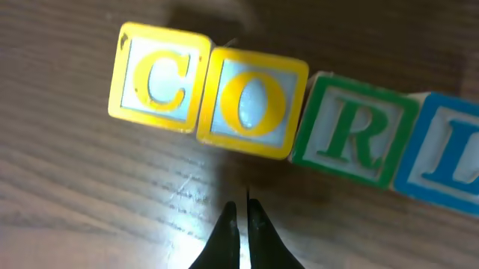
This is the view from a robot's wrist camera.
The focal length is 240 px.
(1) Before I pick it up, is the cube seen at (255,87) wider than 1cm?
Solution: yes
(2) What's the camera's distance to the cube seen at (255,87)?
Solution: The camera is 7.2cm from the cube seen at (255,87).
